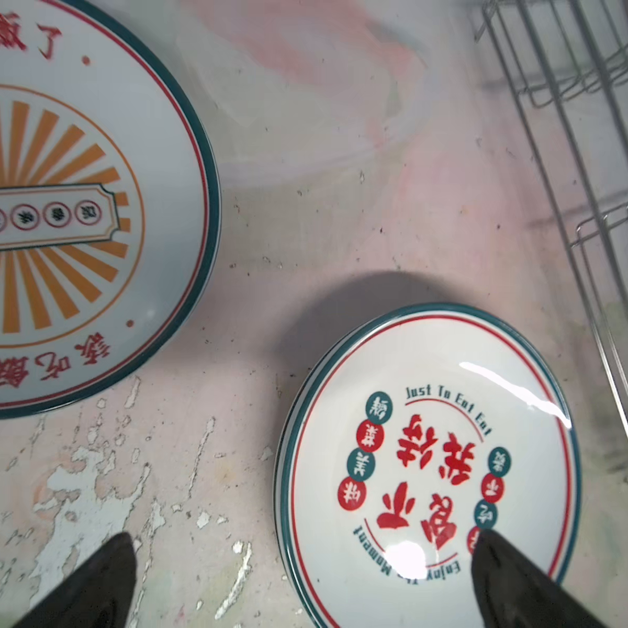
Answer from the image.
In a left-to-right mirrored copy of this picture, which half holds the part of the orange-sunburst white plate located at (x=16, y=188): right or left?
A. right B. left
A
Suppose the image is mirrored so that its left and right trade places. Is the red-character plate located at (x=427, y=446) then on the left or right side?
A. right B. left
B
